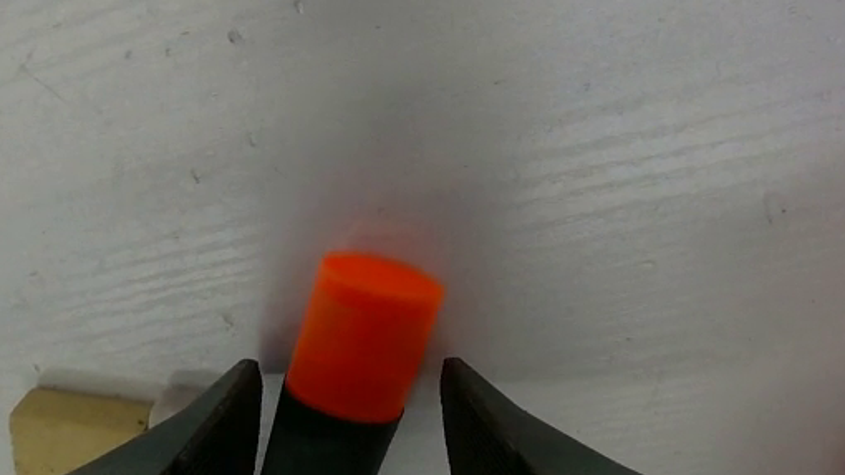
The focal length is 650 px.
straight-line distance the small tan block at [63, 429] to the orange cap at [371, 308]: 0.081 m
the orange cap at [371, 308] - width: 0.025 m
